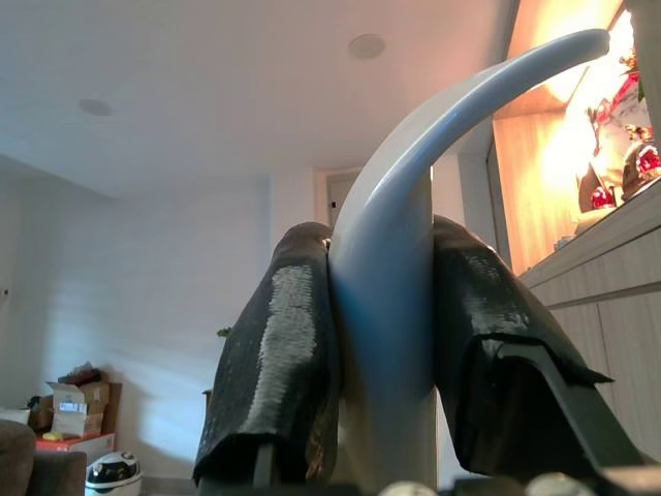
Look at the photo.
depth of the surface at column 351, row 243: 7 centimetres
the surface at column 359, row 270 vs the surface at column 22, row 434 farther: the surface at column 22, row 434
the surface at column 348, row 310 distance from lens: 7 centimetres
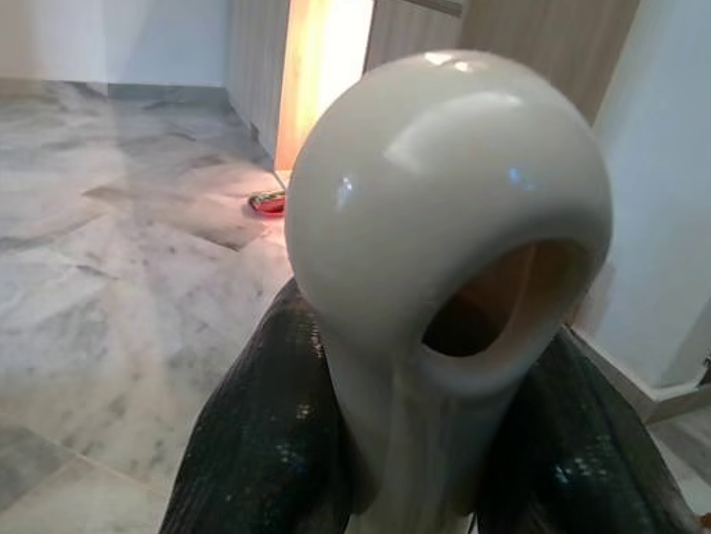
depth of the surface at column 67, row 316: 135 centimetres
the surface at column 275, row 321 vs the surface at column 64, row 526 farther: the surface at column 64, row 526
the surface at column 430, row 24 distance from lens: 127 centimetres
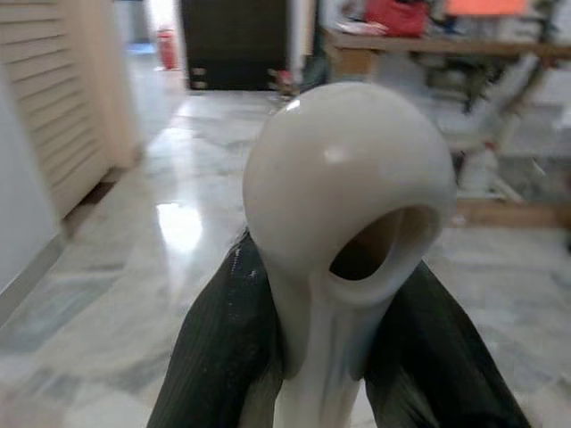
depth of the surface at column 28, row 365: 94 centimetres
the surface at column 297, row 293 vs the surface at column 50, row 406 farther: the surface at column 50, row 406
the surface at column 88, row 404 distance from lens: 86 centimetres
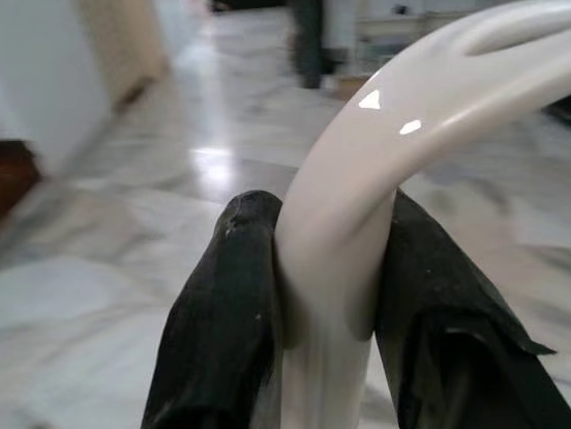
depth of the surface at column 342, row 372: 9 centimetres
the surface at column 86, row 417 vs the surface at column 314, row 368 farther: the surface at column 86, row 417
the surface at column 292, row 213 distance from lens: 7 centimetres
